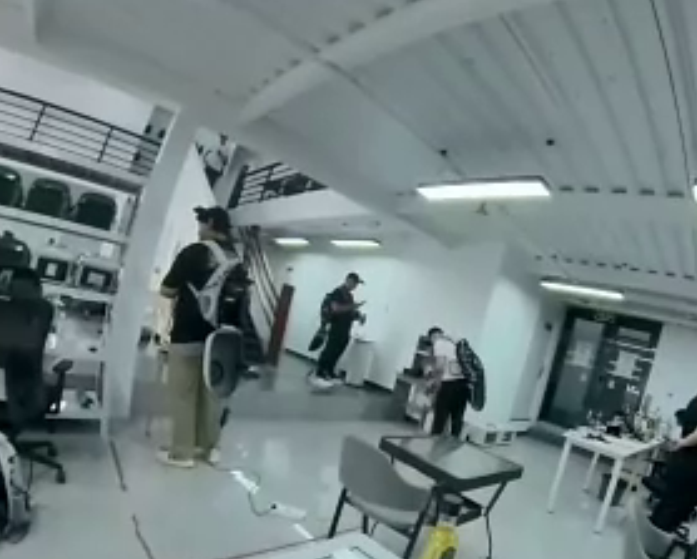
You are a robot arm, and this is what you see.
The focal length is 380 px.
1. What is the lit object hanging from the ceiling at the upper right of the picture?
A rectangular light fixture
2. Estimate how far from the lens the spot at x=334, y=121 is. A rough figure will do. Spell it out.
three hundred seventy-eight centimetres
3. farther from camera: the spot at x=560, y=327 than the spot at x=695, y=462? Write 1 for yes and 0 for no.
1
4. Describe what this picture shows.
A tilted view of a white-walled indoor workspace where several people stand around, with shelves on the left and tables and chairs in the foreground and at the right.
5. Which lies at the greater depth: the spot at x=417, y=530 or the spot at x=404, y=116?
the spot at x=404, y=116
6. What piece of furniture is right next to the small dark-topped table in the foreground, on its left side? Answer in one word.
Chair
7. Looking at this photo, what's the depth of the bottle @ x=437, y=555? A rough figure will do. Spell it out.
fifty centimetres
